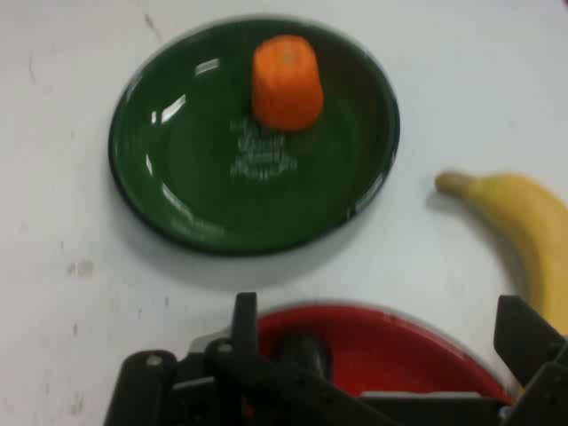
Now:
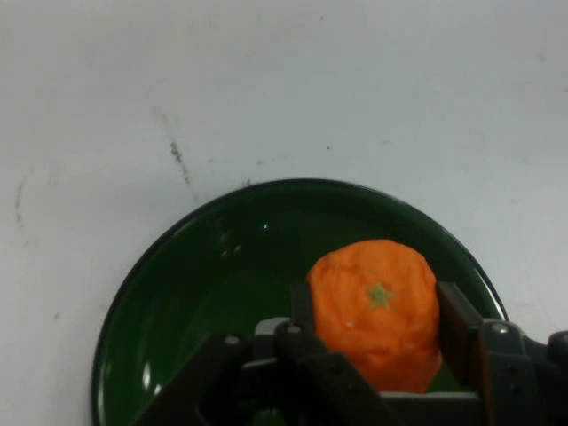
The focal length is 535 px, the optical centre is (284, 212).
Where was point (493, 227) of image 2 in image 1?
[382, 51]
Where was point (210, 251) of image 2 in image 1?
[183, 76]
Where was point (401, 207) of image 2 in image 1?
[315, 30]
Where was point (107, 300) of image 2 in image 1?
[110, 120]
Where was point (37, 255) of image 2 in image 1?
[52, 97]
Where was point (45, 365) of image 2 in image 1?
[69, 162]
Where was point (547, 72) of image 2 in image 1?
out of view
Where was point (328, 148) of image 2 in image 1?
[264, 13]
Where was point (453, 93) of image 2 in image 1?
out of view
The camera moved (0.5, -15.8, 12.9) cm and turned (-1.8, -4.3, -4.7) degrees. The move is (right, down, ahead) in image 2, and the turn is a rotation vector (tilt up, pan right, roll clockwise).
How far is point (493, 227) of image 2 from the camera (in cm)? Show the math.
Match in image 1: (382, 51)
Lens distortion: small
Without the rotation = (382, 51) rotated by (1.8, 4.3, 4.7) degrees = (439, 40)
Shift in y = 40 - 227 = -187 px
Pixels from centre = 40 - 212 = -172 px
Depth = (focal length * move down - pixels from centre * move ahead) / shift = (535 * (-15.8) - (-172) * 12.9) / (-187) = (-8453 - (-2218.8)) / (-187) = -6234.2 / (-187) = 33.3 cm
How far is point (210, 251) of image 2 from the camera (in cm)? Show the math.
Match in image 1: (183, 76)
Lens distortion: small
Without the rotation = (183, 76) rotated by (1.8, 4.3, 4.7) degrees = (235, 53)
Shift in y = 53 - 251 = -198 px
Pixels from centre = 53 - 212 = -159 px
Depth = (focal length * move down - pixels from centre * move ahead) / shift = (535 * (-15.8) - (-159) * 12.9) / (-198) = (-8453 - (-2051.1)) / (-198) = -6401.9 / (-198) = 32.3 cm
